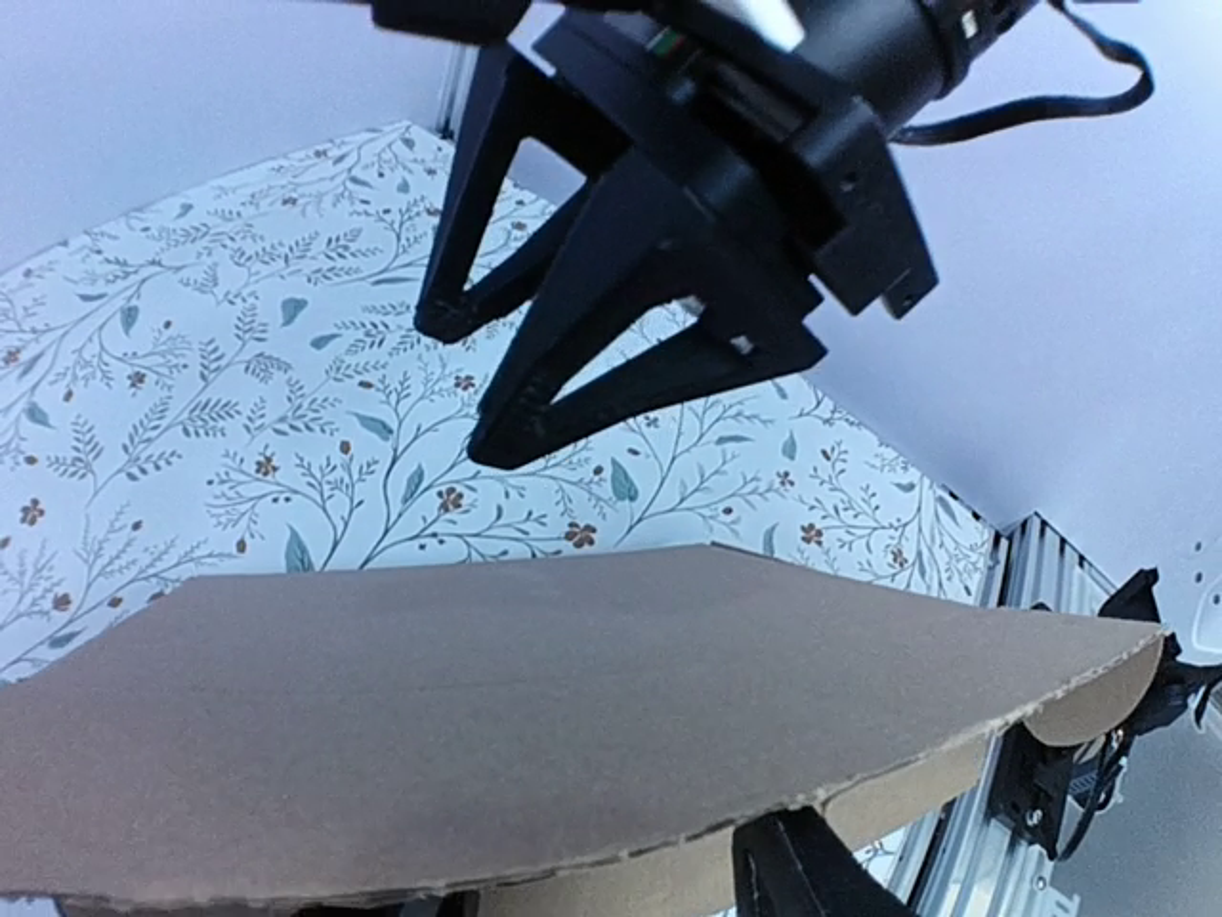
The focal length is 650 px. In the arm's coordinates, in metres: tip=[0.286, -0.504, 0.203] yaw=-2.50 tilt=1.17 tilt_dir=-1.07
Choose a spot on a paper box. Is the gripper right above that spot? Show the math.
Paper box: pixel (447, 746)
Going straight down, the gripper lands at: (607, 785)
Gap right in the picture ≈ -0.026 m
Gap up in the picture ≈ 0.002 m
Picture right, in the arm's axes = (cos(yaw), sin(yaw)) = (cos(-2.50), sin(-2.50)) = (-0.801, -0.598)
Picture up, in the arm's axes = (-sin(yaw), cos(yaw)) = (0.598, -0.801)
Move = gap right × picture right + gap up × picture up = -0.026 × (-0.801, -0.598) + 0.002 × (0.598, -0.801) = (0.022, 0.014) m
Goal = tip + move = (0.286, -0.504) + (0.022, 0.014) = (0.308, -0.490) m
Distance to move = √(0.022² + 0.014²) = 0.026 m
Lined up (within 0.02 m)? 0.026 ≥ 0.02, so no
